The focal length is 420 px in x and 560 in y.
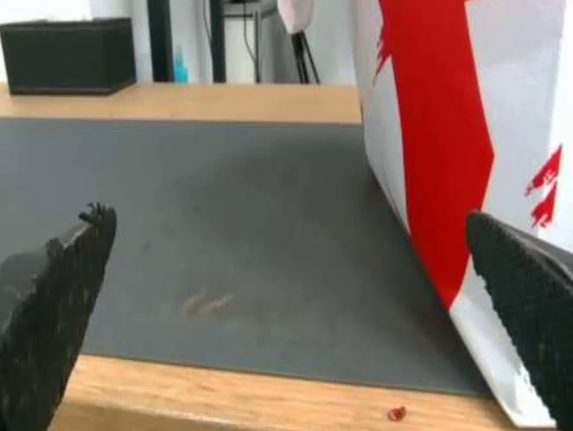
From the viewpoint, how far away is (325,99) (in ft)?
2.332

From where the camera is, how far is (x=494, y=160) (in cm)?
19.4

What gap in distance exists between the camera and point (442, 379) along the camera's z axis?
22.2cm

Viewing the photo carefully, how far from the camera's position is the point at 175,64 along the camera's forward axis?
1.141 m

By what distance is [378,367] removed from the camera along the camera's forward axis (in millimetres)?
227

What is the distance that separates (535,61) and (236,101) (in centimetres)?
55.7

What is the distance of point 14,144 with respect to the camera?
504mm

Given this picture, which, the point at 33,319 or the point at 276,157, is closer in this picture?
the point at 33,319

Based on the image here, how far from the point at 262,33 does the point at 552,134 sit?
6.404 ft

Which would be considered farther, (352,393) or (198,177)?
(198,177)

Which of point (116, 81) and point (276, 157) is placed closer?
point (276, 157)

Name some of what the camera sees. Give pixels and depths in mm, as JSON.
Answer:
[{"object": "tiny red scrap", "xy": [396, 413], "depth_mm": 207}]

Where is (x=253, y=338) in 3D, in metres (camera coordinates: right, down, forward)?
(-0.019, 0.052, 0.238)

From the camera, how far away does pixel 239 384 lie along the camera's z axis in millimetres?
215

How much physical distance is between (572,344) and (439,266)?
148mm

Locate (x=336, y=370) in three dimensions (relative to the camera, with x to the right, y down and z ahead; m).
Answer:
(0.026, 0.061, 0.224)

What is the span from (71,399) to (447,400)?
7.47 inches

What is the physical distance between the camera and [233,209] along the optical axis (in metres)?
0.363
